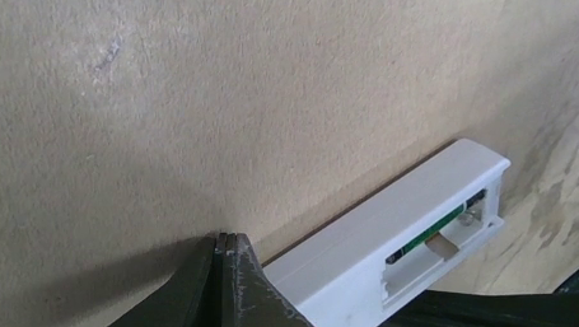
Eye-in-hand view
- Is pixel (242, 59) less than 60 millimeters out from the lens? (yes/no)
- no
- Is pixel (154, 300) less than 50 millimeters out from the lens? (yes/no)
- no
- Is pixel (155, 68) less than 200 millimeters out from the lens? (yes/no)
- yes
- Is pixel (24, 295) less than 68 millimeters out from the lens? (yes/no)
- no
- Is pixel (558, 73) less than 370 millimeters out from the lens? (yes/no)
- yes
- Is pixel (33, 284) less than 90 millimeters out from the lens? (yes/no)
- no
